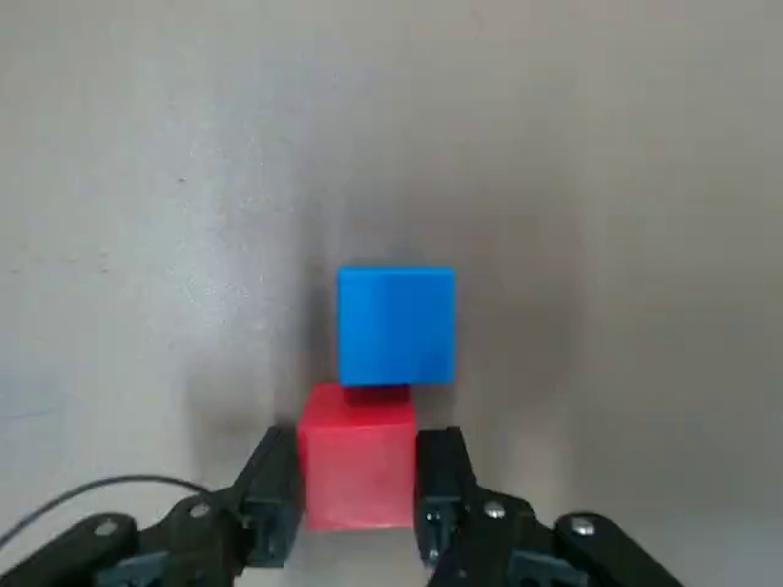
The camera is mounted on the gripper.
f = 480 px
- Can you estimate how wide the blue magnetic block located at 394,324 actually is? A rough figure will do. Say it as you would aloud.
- three centimetres
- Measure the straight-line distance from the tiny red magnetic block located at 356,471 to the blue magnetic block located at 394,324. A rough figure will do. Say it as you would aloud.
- four centimetres
